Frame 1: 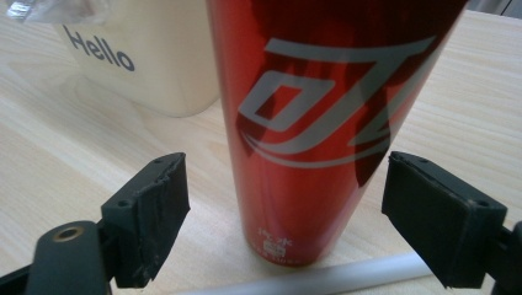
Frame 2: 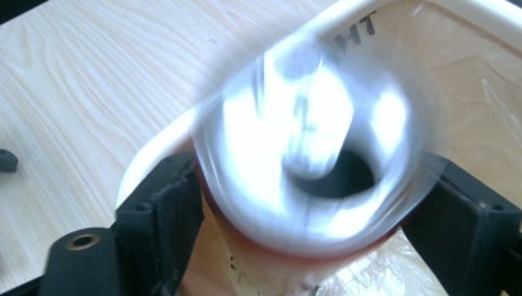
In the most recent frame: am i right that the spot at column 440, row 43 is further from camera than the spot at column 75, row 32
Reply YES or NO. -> NO.
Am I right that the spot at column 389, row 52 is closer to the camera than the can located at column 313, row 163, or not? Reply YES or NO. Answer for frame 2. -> NO.
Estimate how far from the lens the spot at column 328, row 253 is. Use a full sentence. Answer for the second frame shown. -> From where the picture was taken, the spot at column 328, row 253 is about 0.073 metres away.
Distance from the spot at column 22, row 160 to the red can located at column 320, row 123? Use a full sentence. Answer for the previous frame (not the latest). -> The spot at column 22, row 160 lies at a distance from the red can located at column 320, row 123 of about 0.222 metres.
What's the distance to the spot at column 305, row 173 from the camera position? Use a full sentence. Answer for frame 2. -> The estimated depth of the spot at column 305, row 173 from the camera is 0.079 metres.
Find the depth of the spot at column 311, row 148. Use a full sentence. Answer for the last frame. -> The distance between the lens and the spot at column 311, row 148 is 0.081 metres.
